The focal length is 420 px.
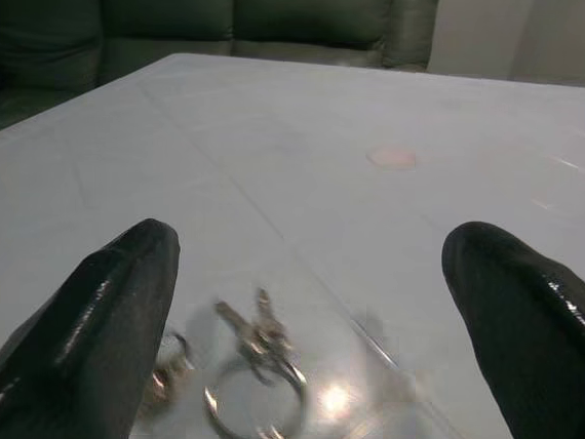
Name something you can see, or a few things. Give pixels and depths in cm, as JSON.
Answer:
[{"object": "keys", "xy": [254, 382], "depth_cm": 17.7}]

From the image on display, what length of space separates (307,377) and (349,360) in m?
0.022

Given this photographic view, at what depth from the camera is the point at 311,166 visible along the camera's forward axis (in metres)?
0.371

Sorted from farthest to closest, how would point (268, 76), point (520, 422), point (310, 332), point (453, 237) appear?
point (268, 76) → point (310, 332) → point (453, 237) → point (520, 422)

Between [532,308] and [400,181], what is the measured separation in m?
0.295

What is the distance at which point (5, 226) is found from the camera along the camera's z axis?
0.859ft

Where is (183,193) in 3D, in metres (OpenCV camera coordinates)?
(-0.083, -0.020, 0.313)

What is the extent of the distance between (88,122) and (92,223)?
0.210m

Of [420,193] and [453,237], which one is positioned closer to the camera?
[453,237]

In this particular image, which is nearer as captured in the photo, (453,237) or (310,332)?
(453,237)

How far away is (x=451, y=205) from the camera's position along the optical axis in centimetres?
32.6

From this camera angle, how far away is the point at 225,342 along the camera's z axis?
194 mm

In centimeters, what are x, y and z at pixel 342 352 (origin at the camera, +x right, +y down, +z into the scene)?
(2.3, 6.2, 19.5)

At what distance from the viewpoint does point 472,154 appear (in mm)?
422

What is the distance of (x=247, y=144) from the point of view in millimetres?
407

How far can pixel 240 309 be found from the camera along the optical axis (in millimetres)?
212

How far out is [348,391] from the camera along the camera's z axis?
0.582 ft

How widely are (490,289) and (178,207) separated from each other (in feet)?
0.801
